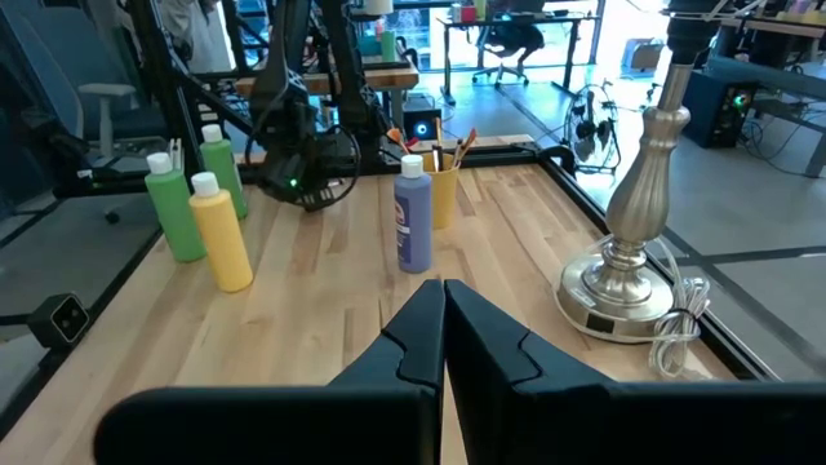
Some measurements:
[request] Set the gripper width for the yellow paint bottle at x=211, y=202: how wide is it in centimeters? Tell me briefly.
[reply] Something like 4.4 centimeters.
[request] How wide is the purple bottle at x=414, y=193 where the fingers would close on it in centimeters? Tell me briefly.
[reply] About 4.6 centimeters, judging by the image.
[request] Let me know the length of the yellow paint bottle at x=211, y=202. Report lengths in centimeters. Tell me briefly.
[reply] About 16.6 centimeters, I think.
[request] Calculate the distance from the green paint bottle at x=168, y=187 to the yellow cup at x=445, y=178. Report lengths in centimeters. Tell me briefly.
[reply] Just about 39.1 centimeters.
